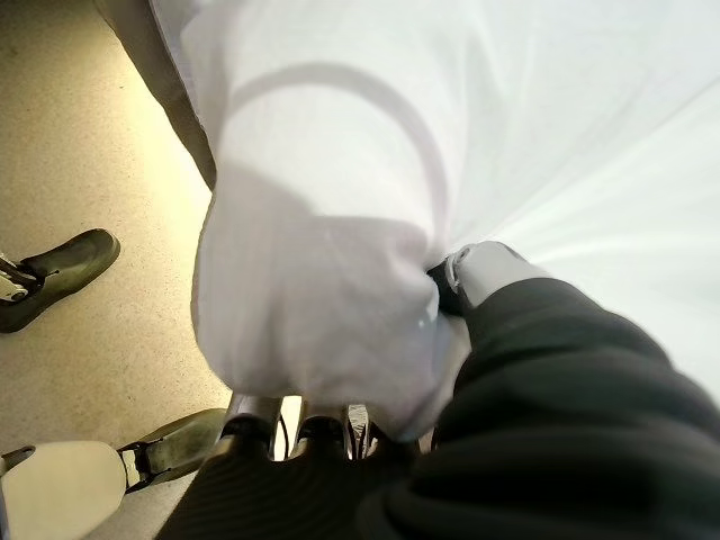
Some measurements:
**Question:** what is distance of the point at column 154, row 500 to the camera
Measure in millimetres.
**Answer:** 385 mm

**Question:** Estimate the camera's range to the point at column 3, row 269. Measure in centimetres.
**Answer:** 40.2 cm

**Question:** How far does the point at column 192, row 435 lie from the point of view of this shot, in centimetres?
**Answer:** 38.0 cm

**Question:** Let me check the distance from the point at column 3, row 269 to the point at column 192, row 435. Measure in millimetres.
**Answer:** 301 mm

